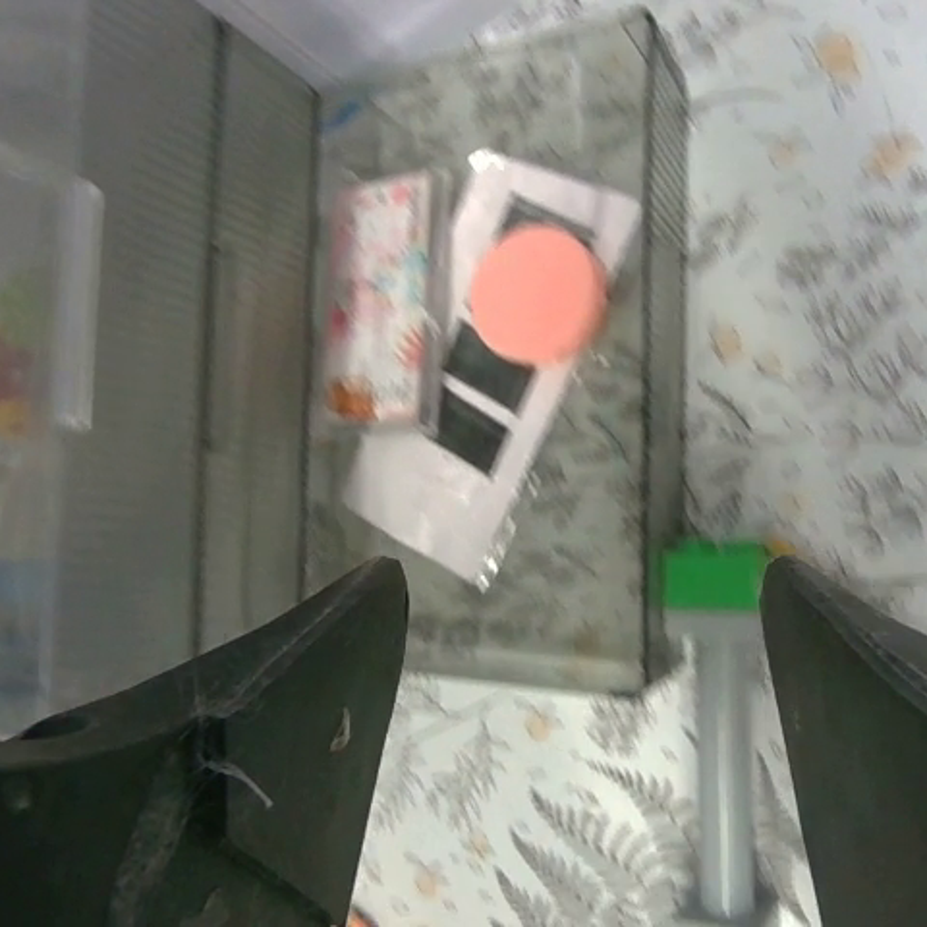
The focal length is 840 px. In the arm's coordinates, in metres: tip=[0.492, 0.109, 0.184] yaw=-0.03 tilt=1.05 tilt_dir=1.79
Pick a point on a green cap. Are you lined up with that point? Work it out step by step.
Green cap: at (713, 570)
Spot straight below the gripper: (776, 575)
Error right in the image ≈ -0.015 m
Error up in the image ≈ 0.002 m
Image right, in the arm's axes = (cos(yaw), sin(yaw)) = (cos(-0.03), sin(-0.03)) = (1.000, -0.030)
Image up, in the arm's axes = (-sin(yaw), cos(yaw)) = (0.030, 1.000)
Move = error right × image right + error up × image up = -0.015 × (1.000, -0.030) + 0.002 × (0.030, 1.000) = (-0.015, 0.002) m
Goal = tip + move = (0.492, 0.109) + (-0.015, 0.002) = (0.477, 0.111) m
Length of the move = √((-0.015)² + 0.002²) = 0.015 m
Lined up (within 0.02 m)? 0.015 < 0.02, so yes
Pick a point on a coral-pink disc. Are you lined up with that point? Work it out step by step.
Coral-pink disc: at (535, 298)
Spot straight below the gripper: (776, 575)
Error right in the image ≈ -0.085 m
Error up in the image ≈ 0.108 m
Image right, in the arm's axes = (cos(yaw), sin(yaw)) = (cos(-0.03), sin(-0.03)) = (1.000, -0.030)
Image up, in the arm's axes = (-sin(yaw), cos(yaw)) = (0.030, 1.000)
Move = error right × image right + error up × image up = -0.085 × (1.000, -0.030) + 0.108 × (0.030, 1.000) = (-0.082, 0.111) m
Goal = tip + move = (0.492, 0.109) + (-0.082, 0.111) = (0.410, 0.220) m
Length of the move = √((-0.082)² + 0.111²) = 0.138 m
Lined up (within 0.02 m)? 0.138 ≥ 0.02, so no
